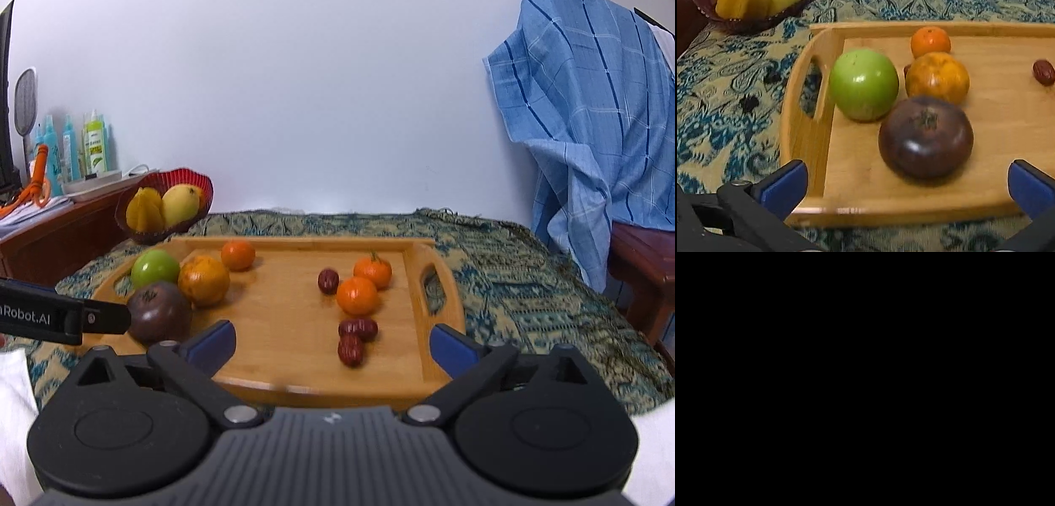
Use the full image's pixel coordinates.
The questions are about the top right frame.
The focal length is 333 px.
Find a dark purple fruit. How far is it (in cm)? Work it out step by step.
Pixel: (926, 137)
Edge pixels: (880, 126), (971, 152)
Apparent span = √((971 − 880)² + (152 − 126)²) = 95 px
Real span ≈ 6.3 cm
Depth = focal length × real span / apparent span = 333 × 6.3 / 95 = 22.1 cm
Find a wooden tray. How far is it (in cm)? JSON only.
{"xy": [989, 165], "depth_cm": 24.2}
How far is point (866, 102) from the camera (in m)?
0.253
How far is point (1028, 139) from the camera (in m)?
0.265
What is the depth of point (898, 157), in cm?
20.8
